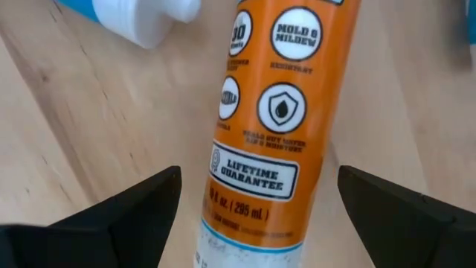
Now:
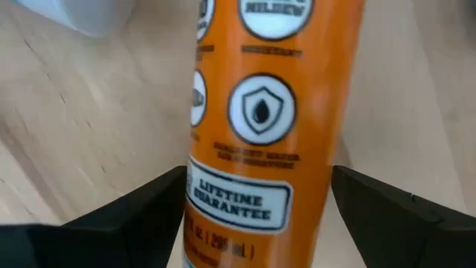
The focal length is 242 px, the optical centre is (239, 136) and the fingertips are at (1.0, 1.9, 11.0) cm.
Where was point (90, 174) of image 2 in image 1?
[119, 159]
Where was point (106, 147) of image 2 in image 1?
[136, 137]
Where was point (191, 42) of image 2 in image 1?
[222, 57]
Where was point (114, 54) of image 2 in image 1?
[153, 63]
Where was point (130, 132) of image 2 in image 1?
[158, 126]
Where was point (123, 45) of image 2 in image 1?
[161, 56]
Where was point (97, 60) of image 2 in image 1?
[138, 66]
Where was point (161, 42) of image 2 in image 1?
[191, 55]
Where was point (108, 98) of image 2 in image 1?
[143, 97]
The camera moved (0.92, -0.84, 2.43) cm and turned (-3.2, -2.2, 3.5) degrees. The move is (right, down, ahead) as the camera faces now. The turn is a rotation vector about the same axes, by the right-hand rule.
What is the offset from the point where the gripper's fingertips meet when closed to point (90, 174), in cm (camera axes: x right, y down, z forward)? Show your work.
Match in image 1: (119, 159)
Lens distortion: small
Corrected for the turn = (119, 159) rotated by (3.2, 2.2, -3.5) degrees = (132, 152)
Disparity in x = 132 - 90 = 42 px
Pixels from centre = 132 - 239 = -107 px
Depth = (focal length × move right - pixels from centre × move ahead) / disparity = (242 × 0.92 - (-107) × 2.43) / 42 = (222.64 - (-260.01)) / 42 = 482.65 / 42 = 11.5 cm
Right of the camera = (x - centre x) × depth / focal length = (90 - 239) × 11.5 / 242 = -7.1 cm
Down from the camera = (y - centre y) × depth / focal length = (174 - 136) × 11.5 / 242 = 1.8 cm
Offset = (right, down, depth) - fingertips = (-7.1, 1.8, 11.5) - (1.0, 1.9, 11.0) = (-8.1, -0.1, 0.5) cm
Between the fingers? no
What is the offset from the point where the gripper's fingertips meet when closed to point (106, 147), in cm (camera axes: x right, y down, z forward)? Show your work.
Match in image 1: (136, 137)
Lens distortion: small
Corrected for the turn = (136, 137) rotated by (3.2, 2.2, -3.5) degrees = (147, 129)
Disparity in x = 147 - 106 = 41 px
Pixels from centre = 147 - 239 = -92 px
Depth = (focal length × move right - pixels from centre × move ahead) / disparity = (242 × 0.92 - (-92) × 2.43) / 41 = (222.64 - (-223.56)) / 41 = 446.2 / 41 = 10.9 cm
Right of the camera = (x - centre x) × depth / focal length = (106 - 239) × 10.9 / 242 = -6.0 cm
Down from the camera = (y - centre y) × depth / focal length = (147 - 136) × 10.9 / 242 = 0.5 cm
Offset = (right, down, depth) - fingertips = (-6.0, 0.5, 10.9) - (1.0, 1.9, 11.0) = (-7.0, -1.4, -0.1) cm
Between the fingers? no
